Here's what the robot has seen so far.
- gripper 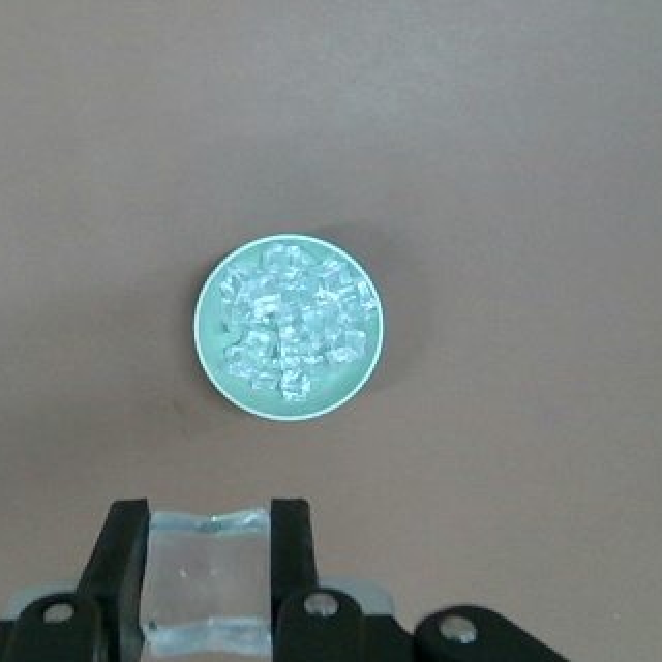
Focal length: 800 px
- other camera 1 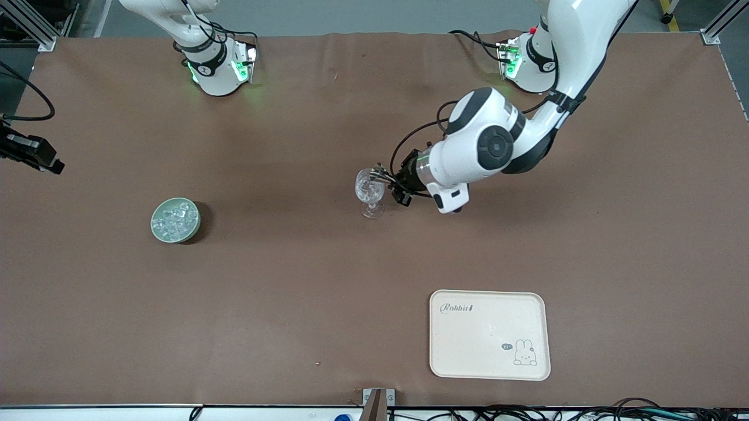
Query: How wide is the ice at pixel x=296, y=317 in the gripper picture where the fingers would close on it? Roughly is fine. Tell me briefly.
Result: The ice at pixel x=296, y=317 in the gripper picture measures 11 cm across.
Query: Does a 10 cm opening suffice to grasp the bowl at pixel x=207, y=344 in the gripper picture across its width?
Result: no
